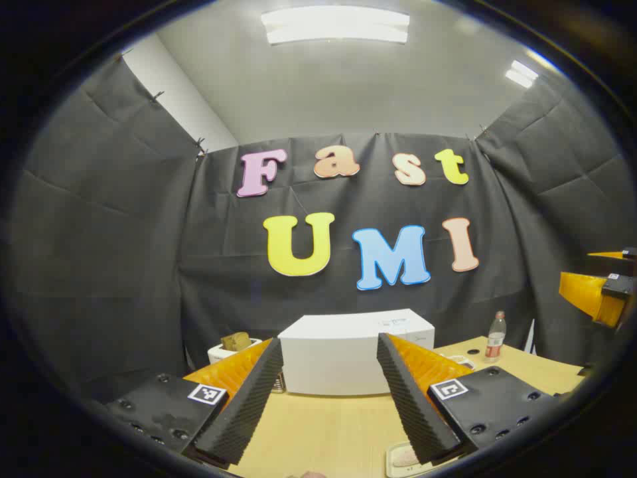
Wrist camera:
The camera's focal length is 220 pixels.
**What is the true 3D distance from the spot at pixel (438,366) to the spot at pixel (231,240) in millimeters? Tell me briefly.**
From the spot at pixel (438,366) to the spot at pixel (231,240) it is 1050 mm.

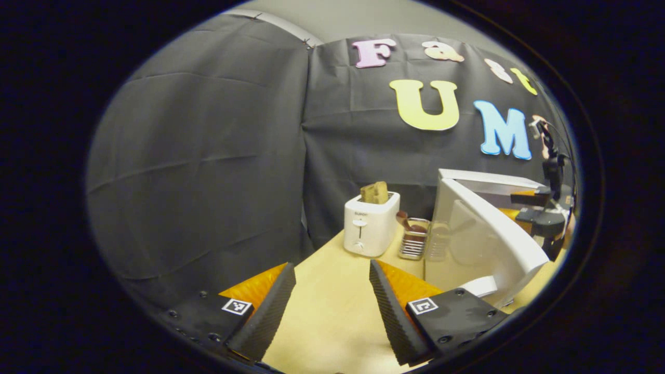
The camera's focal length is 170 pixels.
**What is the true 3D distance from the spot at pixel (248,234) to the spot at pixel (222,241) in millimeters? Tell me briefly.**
From the spot at pixel (248,234) to the spot at pixel (222,241) it is 122 mm.

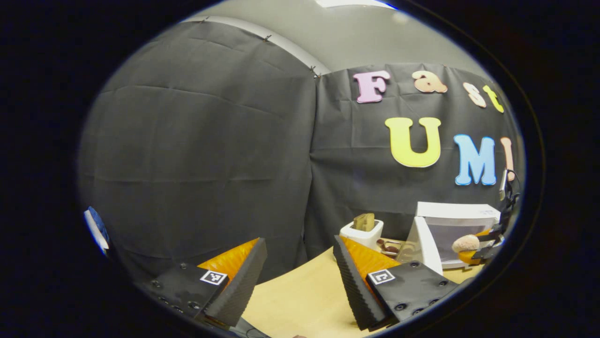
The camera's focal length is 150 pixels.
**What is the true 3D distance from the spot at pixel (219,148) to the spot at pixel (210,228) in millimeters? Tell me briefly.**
From the spot at pixel (219,148) to the spot at pixel (210,228) it is 384 mm.

